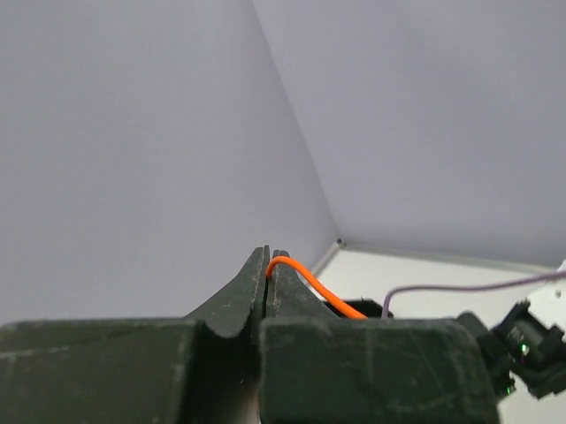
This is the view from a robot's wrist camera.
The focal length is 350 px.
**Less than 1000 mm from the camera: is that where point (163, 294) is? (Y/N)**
Y

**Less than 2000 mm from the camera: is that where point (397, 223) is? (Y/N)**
Y

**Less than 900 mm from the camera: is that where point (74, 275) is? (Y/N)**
Y

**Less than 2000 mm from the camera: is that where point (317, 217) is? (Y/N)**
Y

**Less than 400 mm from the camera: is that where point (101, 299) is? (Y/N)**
N

